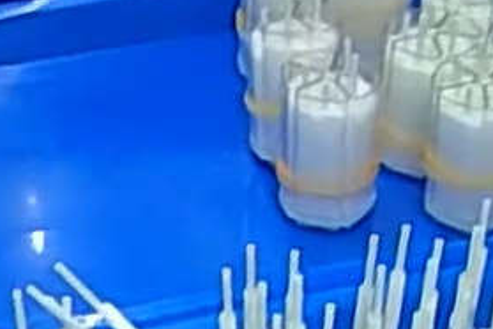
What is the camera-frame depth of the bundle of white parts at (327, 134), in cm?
51.7
